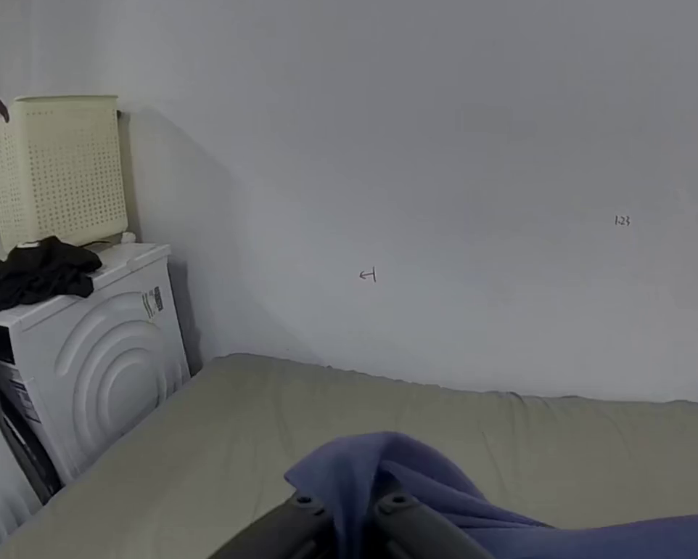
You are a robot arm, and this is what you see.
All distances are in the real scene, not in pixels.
1. Give an estimate of the distance between the spot at (x=456, y=289) and the spot at (x=372, y=353). A rough figure will do. Reply in plain English.
Best guess: 13 inches.
2. Could you check which is nearer to the camera, the spot at (x=213, y=428) or the spot at (x=277, y=98)? Reply in plain English.
The spot at (x=213, y=428) is closest.
3. Could you work out the distance between the spot at (x=213, y=428) and the spot at (x=277, y=98)? A rough figure will do. Reply in plain English.
Best guess: 34 inches.
4. Is the spot at (x=77, y=437) more than 10 inches from where the picture was taken? Yes or no?
yes
5. What's the straight distance from the spot at (x=602, y=313) over to the spot at (x=524, y=382)? A rough figure will do. Reply in plain English.
roughly 11 inches
